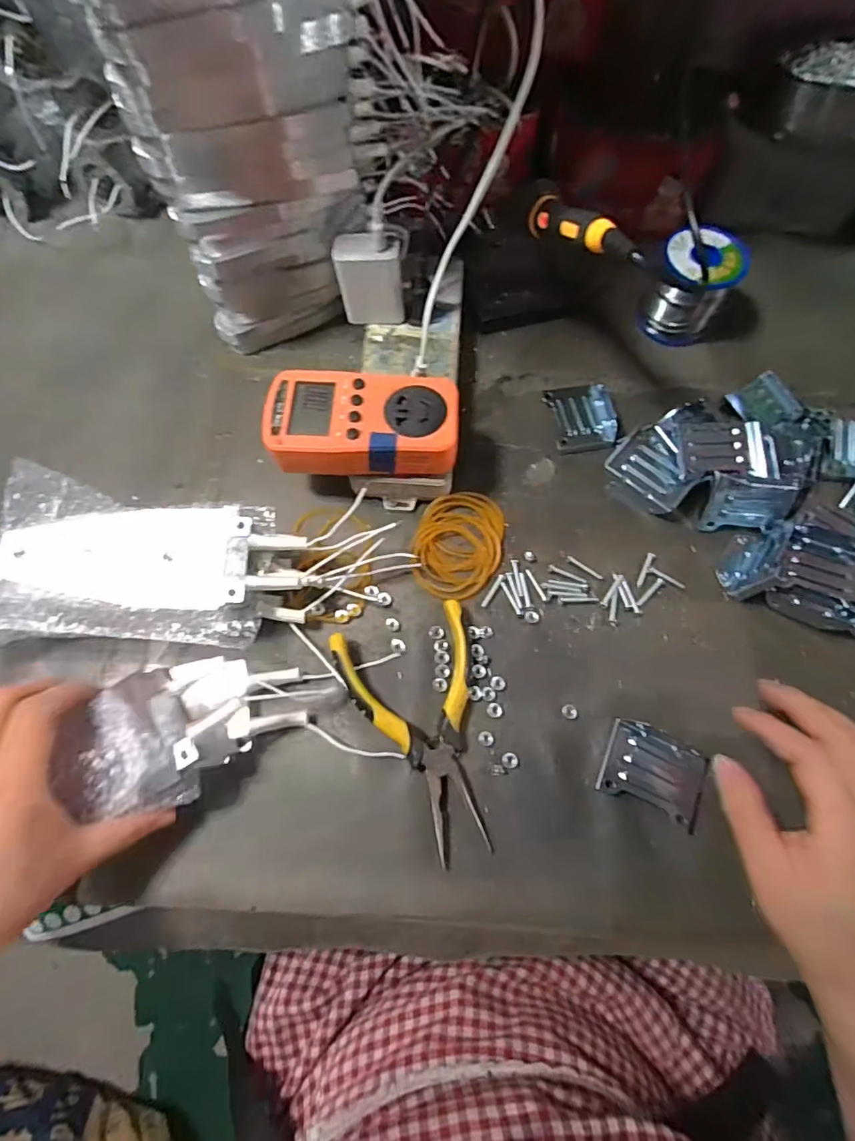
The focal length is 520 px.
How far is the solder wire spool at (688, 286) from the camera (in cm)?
44.9
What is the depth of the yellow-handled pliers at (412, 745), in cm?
32.9
